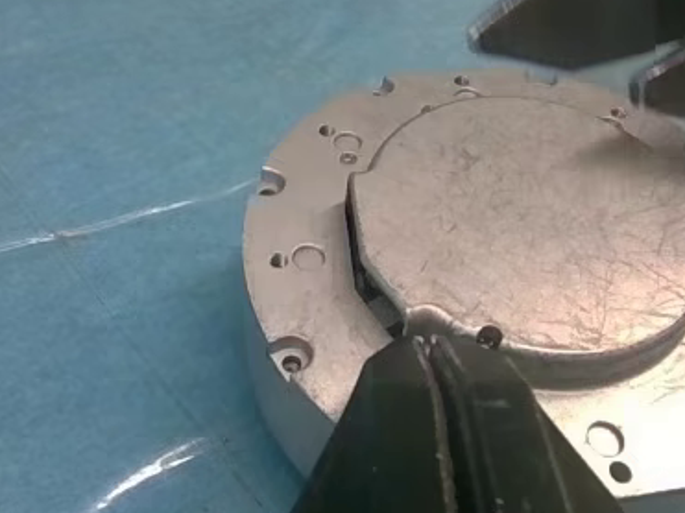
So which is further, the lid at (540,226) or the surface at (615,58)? the surface at (615,58)
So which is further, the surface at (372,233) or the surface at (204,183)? the surface at (204,183)
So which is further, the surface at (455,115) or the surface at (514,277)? the surface at (455,115)
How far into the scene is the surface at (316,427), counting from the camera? 10.6 cm
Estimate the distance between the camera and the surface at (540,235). 11.8 cm
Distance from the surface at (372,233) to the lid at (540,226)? 2.8 cm
